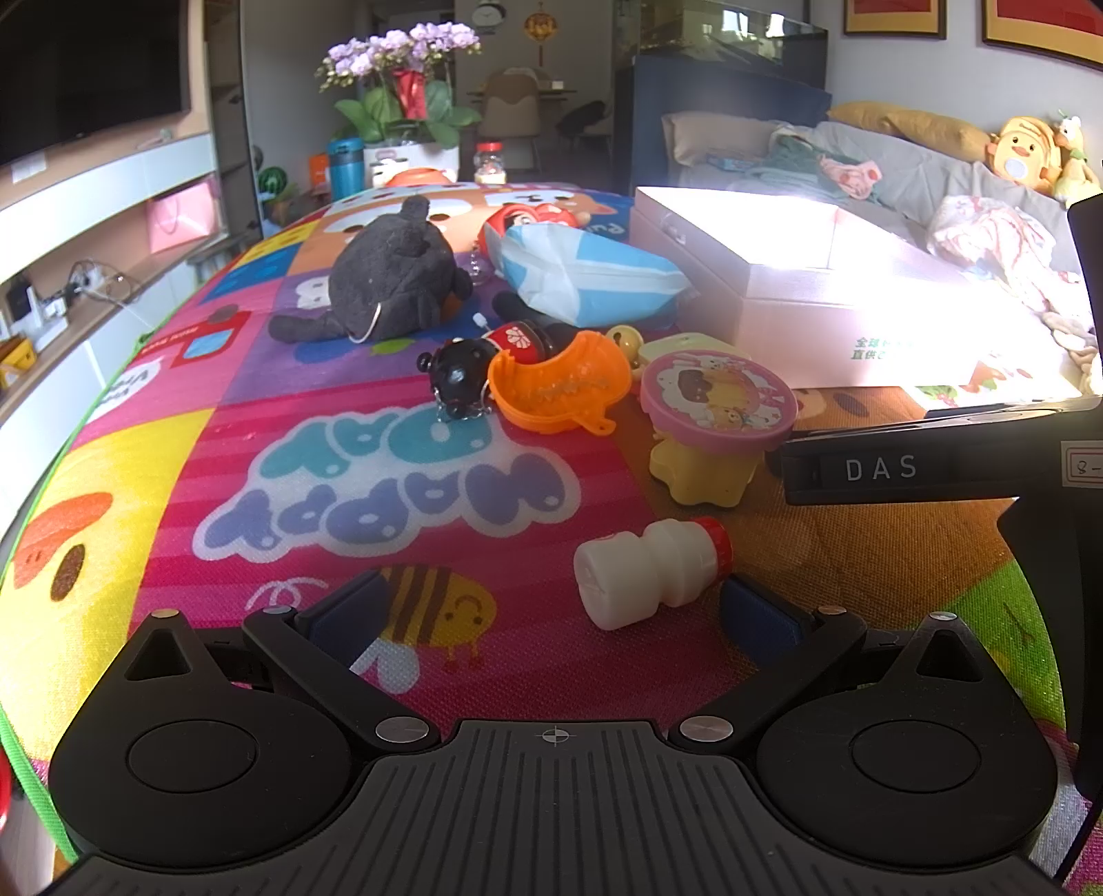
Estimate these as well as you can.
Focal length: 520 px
Prompt: Measuring distance in pixels from the image's bottom edge, which of the pink-lidded toy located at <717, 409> or the white bottle located at <626, 573> is farther?
Response: the pink-lidded toy

Prompt: Would a coin placed midway between the white bottle located at <626, 573> and the black plush be on the left of the black plush in the photo?
Response: no

Prompt: Sweeping your eyes right to left across the picture, which one do you see second, the white bottle located at <626, 573> or the black plush?
Response: the black plush

Prompt: For someone looking through this camera's viewfinder, is the pink-lidded toy on their right or left?
Response: right

Prompt: In a depth visualization where nearer surfaces are drawn brighter, which would appear darker, the black plush or the pink-lidded toy?
Response: the black plush

Prompt: Suppose a laser rangefinder on the camera measures both. Which reflection returns sooner, the white bottle located at <626, 573> or the black plush?
Response: the white bottle

